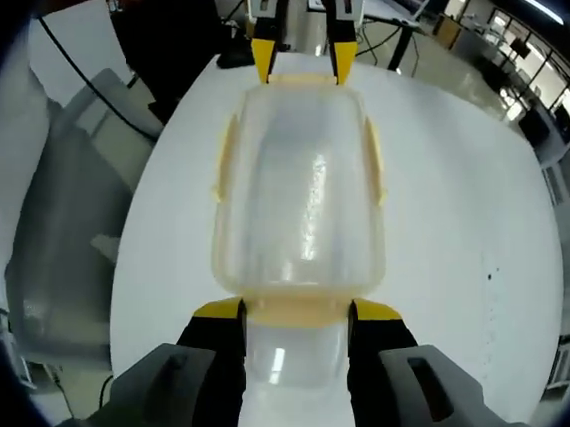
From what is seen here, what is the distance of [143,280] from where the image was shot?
224mm

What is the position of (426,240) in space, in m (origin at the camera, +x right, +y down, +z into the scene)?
(0.194, 0.039, 0.245)

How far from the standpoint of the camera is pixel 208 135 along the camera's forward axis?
306 millimetres

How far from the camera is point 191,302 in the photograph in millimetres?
218

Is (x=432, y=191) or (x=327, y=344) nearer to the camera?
(x=327, y=344)

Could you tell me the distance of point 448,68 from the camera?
6.204ft

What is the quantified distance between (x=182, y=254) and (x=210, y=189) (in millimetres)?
93

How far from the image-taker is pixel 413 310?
21.1 centimetres

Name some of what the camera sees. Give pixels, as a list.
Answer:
- container [300, 200]

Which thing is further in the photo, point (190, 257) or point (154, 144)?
point (154, 144)

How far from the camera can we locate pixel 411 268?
23.2 cm

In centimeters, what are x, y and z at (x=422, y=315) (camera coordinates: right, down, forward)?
(17.5, 13.4, 20.8)

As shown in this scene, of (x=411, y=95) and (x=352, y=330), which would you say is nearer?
(x=352, y=330)

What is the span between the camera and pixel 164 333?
0.660ft

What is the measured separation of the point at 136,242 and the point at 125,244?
2.3 centimetres

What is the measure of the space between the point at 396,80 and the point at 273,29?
1.365 ft

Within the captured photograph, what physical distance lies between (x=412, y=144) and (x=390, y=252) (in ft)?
0.662

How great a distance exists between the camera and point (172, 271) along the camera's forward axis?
0.231 m
